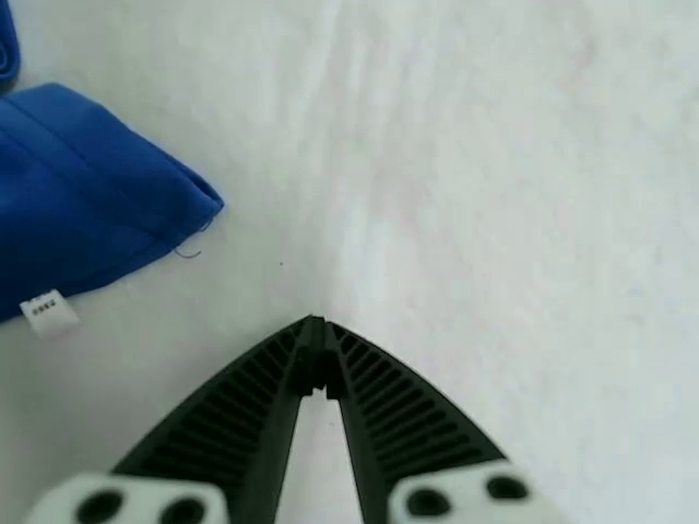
- camera depth of pixel (165, 47): 13 cm
- camera depth of pixel (464, 242): 13 cm
- camera depth of pixel (496, 51): 12 cm
- camera depth of pixel (577, 248): 13 cm
- camera depth of pixel (7, 450): 15 cm
- camera depth of pixel (122, 241): 12 cm
